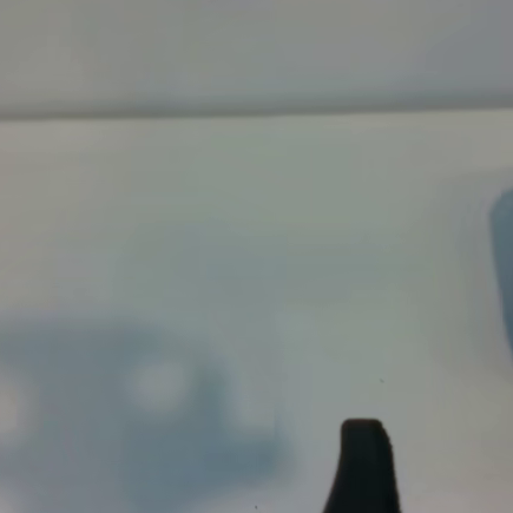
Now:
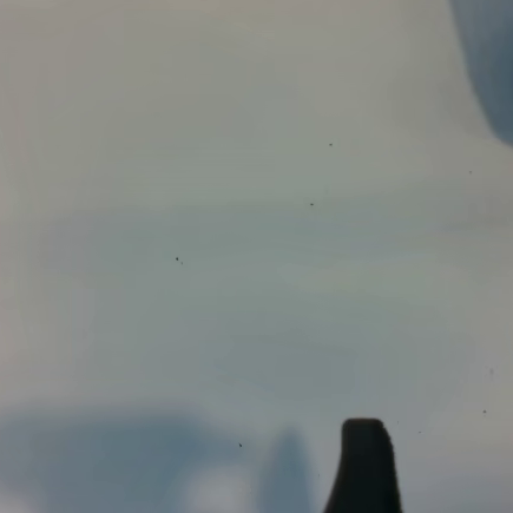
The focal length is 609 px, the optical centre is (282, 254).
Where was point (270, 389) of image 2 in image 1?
out of view
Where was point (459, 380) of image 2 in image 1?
out of view
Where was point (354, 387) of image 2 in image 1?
out of view
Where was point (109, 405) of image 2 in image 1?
out of view
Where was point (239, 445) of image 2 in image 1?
out of view
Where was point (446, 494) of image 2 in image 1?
out of view
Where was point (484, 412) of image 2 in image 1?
out of view
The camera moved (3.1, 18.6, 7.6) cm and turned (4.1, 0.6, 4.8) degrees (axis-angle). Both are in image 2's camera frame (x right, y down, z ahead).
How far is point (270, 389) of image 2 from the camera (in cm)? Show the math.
Same point in image 1: out of view, so can't triangulate
Depth ≈ 32.3 cm
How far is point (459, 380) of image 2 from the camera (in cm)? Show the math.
Same point in image 1: out of view, so can't triangulate
Depth ≈ 32.4 cm
